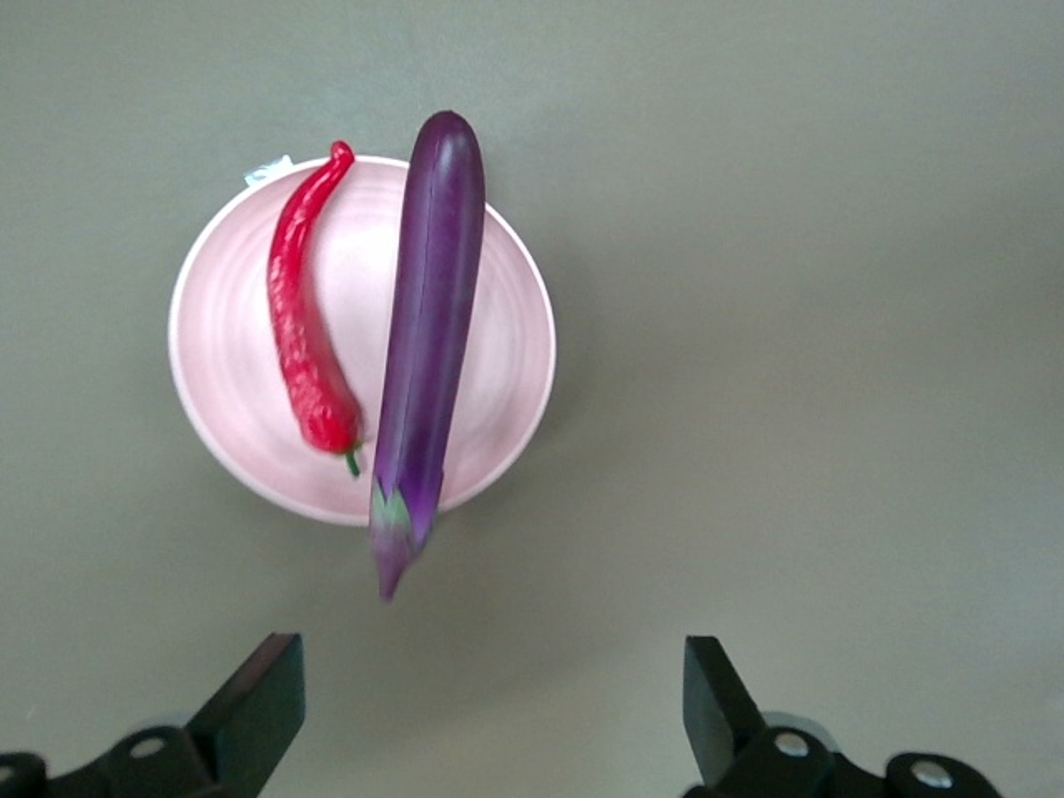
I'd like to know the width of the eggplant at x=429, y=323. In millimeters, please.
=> 37mm
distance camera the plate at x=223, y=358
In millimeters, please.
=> 339mm
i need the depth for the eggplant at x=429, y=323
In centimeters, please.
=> 30.6cm
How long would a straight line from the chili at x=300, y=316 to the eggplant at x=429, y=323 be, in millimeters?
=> 71mm
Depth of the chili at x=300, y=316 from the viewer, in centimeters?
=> 32.4cm
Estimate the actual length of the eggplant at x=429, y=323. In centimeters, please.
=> 23.6cm
